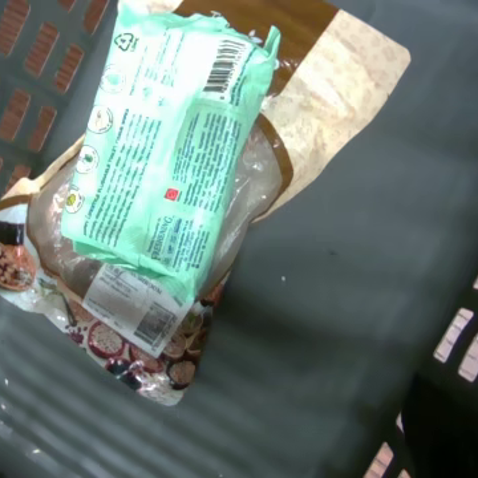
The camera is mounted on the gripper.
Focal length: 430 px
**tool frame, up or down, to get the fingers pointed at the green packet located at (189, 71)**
up

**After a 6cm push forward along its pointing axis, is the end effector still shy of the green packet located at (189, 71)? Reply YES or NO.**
YES

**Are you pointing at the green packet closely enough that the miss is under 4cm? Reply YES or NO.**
NO

